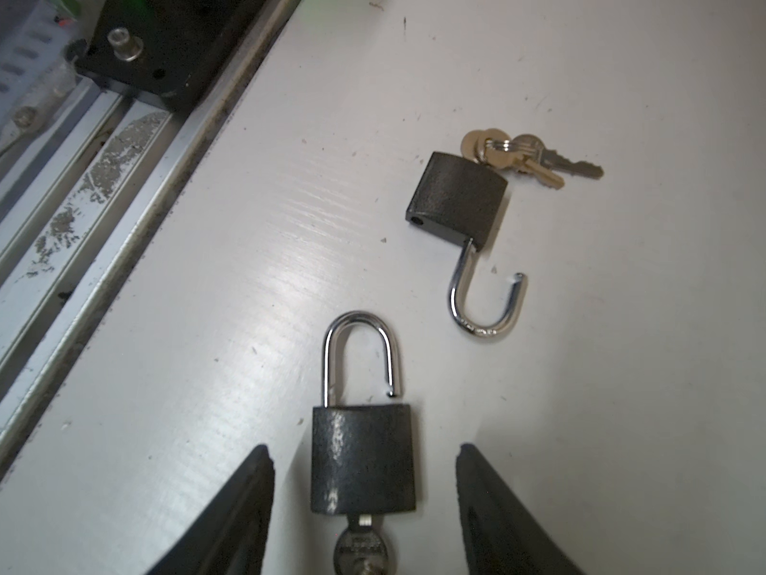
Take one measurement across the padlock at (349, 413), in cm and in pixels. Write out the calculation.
Physical span ≈ 3.2 cm
Endpoints: (312, 413), (410, 413)
Span in pixels = 410 − 312 = 98 px
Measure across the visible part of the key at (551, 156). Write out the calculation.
Physical span ≈ 3.8 cm
Endpoints: (513, 138), (595, 178)
Span in pixels = √((595 − 513)² + (178 − 138)²) = 91 px
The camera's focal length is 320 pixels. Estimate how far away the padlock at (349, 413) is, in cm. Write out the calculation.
Distance = focal length × physical span ÷ span in pixels = 320 × 3.2 ÷ 98 = 10.4 cm
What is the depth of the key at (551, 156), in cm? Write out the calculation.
Distance = focal length × physical span ÷ span in pixels = 320 × 3.8 ÷ 91 = 13.4 cm
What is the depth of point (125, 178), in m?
0.145
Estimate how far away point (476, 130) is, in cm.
13.8
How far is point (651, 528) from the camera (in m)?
0.099
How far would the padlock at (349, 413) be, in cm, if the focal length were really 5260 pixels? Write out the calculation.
Distance = focal length × physical span ÷ span in pixels = 5260 × 3.2 ÷ 98 = 171.8 cm
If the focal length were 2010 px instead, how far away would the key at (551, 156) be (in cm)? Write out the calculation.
Distance = focal length × physical span ÷ span in pixels = 2010 × 3.8 ÷ 91 = 83.9 cm
